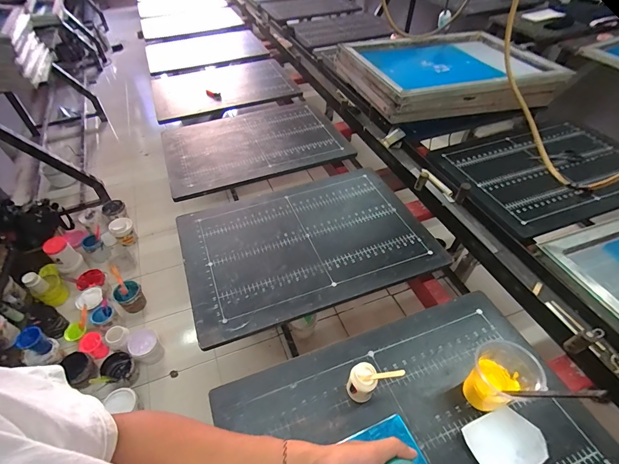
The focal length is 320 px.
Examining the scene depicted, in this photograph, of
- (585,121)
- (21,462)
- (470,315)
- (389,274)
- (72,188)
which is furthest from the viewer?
(72,188)

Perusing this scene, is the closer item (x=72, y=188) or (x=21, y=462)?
(x=21, y=462)

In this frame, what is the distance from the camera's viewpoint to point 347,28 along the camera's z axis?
1764mm

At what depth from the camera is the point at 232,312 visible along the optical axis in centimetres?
67.2

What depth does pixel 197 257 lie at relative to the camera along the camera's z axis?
762 mm

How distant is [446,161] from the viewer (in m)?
0.996

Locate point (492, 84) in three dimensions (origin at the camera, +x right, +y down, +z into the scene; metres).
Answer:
(0.542, -0.440, 1.020)

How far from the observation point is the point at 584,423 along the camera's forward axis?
0.558 metres

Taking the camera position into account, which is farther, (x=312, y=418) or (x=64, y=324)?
(x=64, y=324)

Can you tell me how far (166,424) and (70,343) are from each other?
131.6 cm

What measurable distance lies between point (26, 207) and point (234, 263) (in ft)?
5.203

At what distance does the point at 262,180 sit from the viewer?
1010mm

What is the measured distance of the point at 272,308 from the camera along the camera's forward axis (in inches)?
26.64

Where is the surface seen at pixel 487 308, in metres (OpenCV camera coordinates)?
(0.362, 0.159, 0.684)

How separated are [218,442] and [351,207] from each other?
0.644 meters

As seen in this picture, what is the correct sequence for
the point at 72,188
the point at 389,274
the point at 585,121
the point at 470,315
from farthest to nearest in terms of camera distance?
the point at 72,188, the point at 585,121, the point at 389,274, the point at 470,315

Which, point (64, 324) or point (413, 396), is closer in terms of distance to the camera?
point (413, 396)

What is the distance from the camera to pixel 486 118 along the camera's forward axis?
3.685 ft

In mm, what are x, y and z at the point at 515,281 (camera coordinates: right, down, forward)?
(440, 108, 724)

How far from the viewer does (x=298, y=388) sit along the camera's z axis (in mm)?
571

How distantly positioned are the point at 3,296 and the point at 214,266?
1.305 m

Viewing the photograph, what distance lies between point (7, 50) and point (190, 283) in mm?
1438

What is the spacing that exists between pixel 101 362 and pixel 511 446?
1.451 metres
